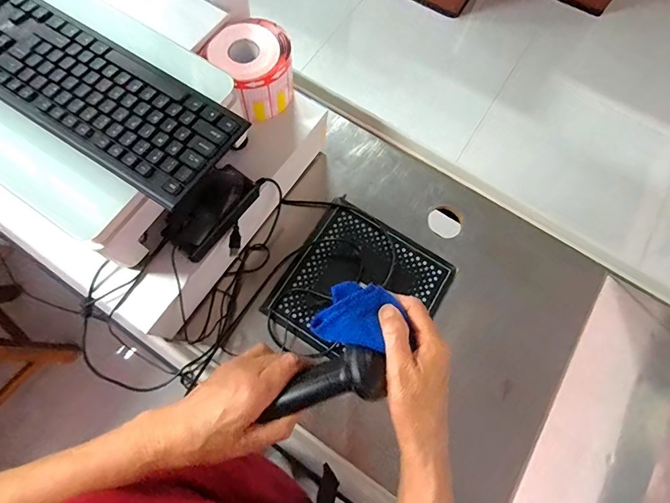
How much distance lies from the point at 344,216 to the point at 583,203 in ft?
4.279

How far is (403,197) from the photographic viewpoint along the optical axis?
0.709 meters

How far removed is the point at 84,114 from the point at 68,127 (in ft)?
0.069

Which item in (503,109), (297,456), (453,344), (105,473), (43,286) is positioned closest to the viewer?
(105,473)

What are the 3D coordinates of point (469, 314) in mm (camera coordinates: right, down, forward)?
(220, 100, 670)

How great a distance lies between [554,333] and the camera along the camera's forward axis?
648mm

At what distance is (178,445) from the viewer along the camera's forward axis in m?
0.338

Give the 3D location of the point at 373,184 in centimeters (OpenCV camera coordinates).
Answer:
(6.8, -12.3, 70.8)

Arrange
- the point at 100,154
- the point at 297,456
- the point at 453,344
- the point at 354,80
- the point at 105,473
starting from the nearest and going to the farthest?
the point at 105,473 → the point at 100,154 → the point at 297,456 → the point at 453,344 → the point at 354,80

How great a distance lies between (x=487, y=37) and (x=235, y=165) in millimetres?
1658

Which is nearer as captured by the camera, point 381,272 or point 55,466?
point 55,466

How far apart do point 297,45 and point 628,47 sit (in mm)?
1466

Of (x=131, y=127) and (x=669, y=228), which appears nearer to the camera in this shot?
(x=131, y=127)

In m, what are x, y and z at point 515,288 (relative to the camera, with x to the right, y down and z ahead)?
(0.298, 0.058, 0.674)

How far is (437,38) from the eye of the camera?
179.2 centimetres

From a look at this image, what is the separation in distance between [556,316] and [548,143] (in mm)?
1225

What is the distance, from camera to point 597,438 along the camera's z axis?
2.404 feet

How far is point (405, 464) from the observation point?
340 mm

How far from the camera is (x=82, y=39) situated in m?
0.440

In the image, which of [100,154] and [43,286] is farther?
[43,286]

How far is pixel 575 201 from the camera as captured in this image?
1.568 metres

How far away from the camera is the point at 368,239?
675 millimetres

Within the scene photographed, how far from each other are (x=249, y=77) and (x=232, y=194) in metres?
0.160
